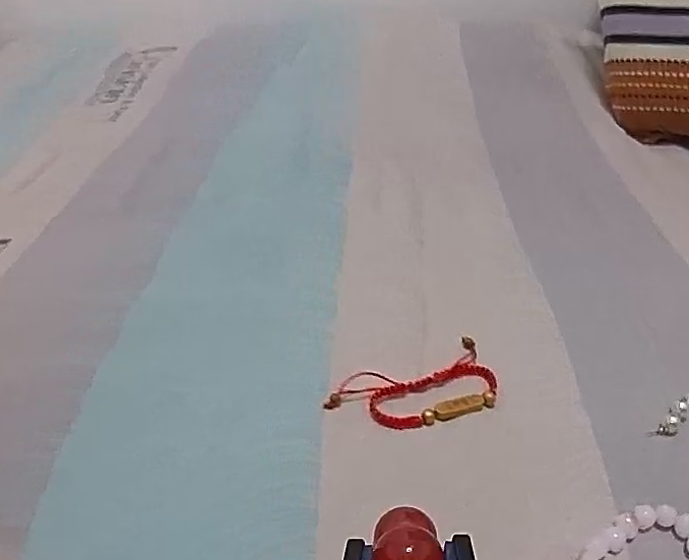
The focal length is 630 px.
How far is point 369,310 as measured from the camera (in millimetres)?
420

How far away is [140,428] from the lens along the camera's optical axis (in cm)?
33.0

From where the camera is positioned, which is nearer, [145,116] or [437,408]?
[437,408]

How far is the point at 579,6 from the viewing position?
1.077m

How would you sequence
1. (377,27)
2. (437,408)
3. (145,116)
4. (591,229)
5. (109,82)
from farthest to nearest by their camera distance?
1. (377,27)
2. (109,82)
3. (145,116)
4. (591,229)
5. (437,408)

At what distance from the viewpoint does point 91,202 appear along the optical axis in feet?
1.979

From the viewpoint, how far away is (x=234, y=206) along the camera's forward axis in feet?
1.864

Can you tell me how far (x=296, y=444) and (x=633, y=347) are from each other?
23.0cm

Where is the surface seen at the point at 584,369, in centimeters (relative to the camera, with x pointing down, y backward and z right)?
(5.2, -36.2, 14.7)

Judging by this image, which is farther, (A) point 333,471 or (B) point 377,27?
(B) point 377,27

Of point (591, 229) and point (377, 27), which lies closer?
point (591, 229)

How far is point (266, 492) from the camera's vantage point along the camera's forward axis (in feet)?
0.952

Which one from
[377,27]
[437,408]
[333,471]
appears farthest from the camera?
[377,27]

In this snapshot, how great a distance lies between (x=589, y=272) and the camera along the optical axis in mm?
467

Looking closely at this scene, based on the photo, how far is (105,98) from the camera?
0.879 metres

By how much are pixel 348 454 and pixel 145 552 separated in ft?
0.372

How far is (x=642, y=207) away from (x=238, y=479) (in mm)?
484

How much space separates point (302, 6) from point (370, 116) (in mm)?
491

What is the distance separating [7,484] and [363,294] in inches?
10.42

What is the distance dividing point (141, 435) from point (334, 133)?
476 mm

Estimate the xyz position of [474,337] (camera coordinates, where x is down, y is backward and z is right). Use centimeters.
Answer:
(3.6, -39.2, 8.2)

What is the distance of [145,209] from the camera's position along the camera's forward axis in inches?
22.72

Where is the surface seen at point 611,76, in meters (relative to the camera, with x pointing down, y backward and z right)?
(-0.291, -0.766, 0.348)
